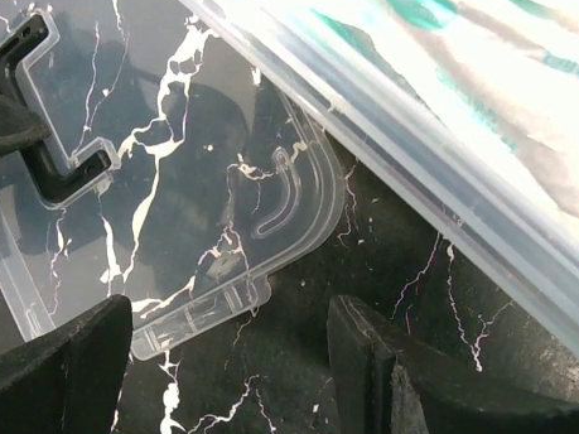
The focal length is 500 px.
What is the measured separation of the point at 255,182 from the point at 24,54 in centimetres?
13.5

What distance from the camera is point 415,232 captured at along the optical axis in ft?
0.620

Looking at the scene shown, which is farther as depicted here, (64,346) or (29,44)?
(29,44)

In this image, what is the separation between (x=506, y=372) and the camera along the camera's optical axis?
0.180m

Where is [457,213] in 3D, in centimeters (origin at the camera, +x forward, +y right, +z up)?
(18.3, 6.0, 0.1)

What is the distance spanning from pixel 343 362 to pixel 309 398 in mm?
88

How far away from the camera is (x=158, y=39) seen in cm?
22.0

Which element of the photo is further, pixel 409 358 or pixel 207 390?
pixel 207 390

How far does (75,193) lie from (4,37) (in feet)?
0.299

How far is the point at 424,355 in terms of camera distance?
0.096m

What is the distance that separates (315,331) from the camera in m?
0.202

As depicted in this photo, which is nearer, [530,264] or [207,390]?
[530,264]

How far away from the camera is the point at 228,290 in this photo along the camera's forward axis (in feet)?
0.703

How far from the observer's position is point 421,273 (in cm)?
18.9

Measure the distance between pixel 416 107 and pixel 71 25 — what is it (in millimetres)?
167

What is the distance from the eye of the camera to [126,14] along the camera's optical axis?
0.738 ft

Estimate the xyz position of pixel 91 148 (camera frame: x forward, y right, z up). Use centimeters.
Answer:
(23.4, -9.5, 3.3)

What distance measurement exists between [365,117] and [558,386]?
0.387 ft

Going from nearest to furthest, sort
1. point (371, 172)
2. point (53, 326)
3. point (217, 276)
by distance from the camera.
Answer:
point (371, 172), point (217, 276), point (53, 326)

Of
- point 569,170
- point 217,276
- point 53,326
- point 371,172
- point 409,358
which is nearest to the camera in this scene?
point 409,358

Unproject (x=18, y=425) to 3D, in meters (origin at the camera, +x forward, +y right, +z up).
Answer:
(0.069, -0.041, -0.031)

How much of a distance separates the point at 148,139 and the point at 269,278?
0.276 feet

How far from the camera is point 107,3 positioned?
0.749 ft
